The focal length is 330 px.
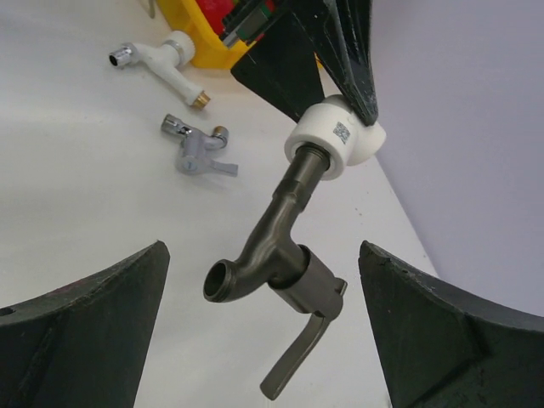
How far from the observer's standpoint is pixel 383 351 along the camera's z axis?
0.386 ft

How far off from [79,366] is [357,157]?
0.17 meters

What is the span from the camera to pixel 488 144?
1.872 ft

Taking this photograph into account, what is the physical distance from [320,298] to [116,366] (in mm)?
101

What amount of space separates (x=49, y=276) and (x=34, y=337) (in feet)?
0.71

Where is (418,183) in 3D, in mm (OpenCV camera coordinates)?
(293, -47, 662)

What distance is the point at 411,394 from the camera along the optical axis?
0.312ft

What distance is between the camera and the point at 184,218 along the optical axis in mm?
342

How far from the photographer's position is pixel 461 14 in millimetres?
569

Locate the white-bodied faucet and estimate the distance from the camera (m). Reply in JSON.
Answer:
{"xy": [167, 64], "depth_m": 0.391}

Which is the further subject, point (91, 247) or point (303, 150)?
point (91, 247)

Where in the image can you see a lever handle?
[297,354]

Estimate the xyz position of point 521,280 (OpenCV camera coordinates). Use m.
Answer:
(0.430, 0.128, 0.567)

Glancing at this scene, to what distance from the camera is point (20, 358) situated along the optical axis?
0.06 m

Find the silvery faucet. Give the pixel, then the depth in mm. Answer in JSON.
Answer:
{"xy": [201, 153], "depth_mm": 363}

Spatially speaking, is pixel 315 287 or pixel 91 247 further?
pixel 91 247

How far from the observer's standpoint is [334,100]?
19.6 cm

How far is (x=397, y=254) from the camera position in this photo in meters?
0.59

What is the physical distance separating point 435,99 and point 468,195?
18.7 centimetres
